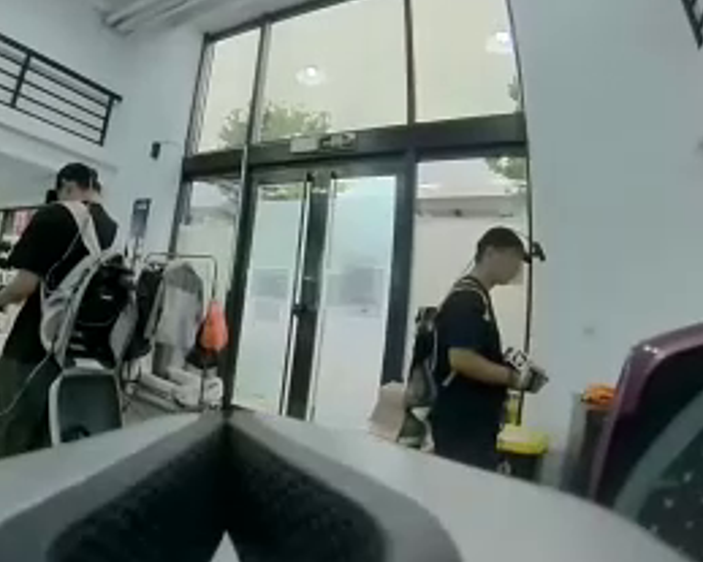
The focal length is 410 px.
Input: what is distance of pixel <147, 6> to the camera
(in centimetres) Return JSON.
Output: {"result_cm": 409.2}
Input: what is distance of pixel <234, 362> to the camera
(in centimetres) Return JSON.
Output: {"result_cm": 386.9}
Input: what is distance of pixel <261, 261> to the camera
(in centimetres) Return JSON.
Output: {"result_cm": 387.9}
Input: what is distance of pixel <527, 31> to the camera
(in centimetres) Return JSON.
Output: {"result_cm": 293.3}
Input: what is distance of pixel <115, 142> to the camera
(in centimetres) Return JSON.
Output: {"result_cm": 448.0}
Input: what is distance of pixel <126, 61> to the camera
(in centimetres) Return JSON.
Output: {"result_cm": 463.6}
